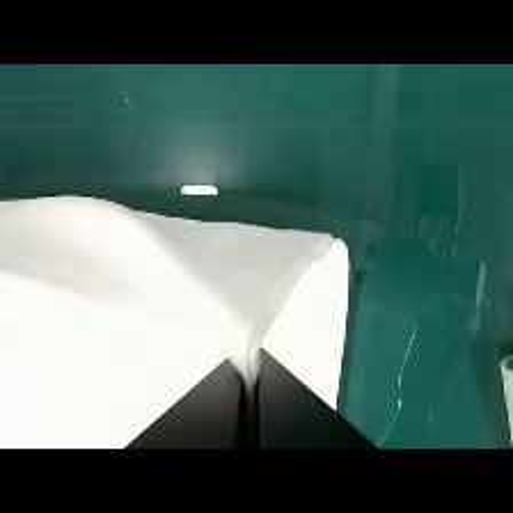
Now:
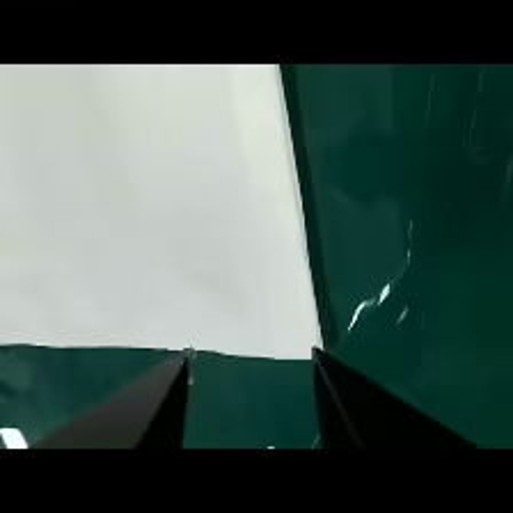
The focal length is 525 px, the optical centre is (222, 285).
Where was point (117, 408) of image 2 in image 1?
on the gripper
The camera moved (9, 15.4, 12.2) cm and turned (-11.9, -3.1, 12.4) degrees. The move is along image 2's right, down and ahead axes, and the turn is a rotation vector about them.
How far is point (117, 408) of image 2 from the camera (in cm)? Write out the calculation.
In image 1: it moves with the camera, so can't triangulate
Estimated depth ≈ 11.9 cm
